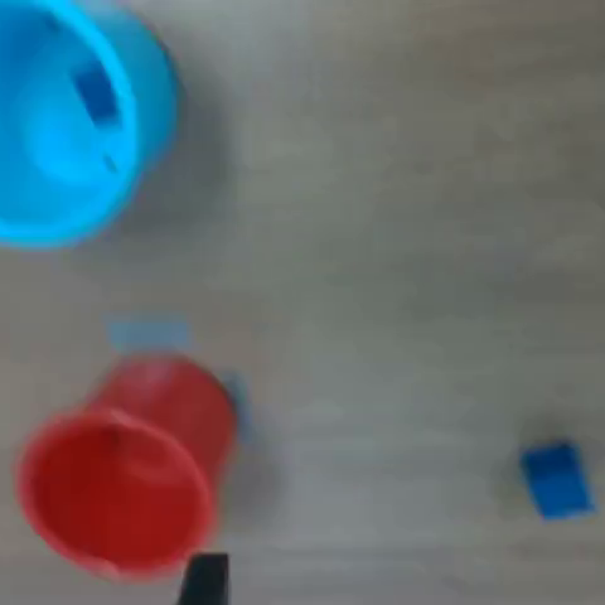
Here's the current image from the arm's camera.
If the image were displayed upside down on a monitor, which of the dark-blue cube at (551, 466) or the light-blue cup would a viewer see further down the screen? the light-blue cup
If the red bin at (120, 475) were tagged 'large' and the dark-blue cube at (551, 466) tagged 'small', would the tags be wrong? no
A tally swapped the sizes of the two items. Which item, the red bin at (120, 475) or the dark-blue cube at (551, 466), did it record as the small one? the red bin
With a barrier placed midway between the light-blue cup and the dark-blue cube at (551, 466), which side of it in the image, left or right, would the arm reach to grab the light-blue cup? left
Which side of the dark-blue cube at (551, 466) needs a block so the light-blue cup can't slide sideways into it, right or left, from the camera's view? left
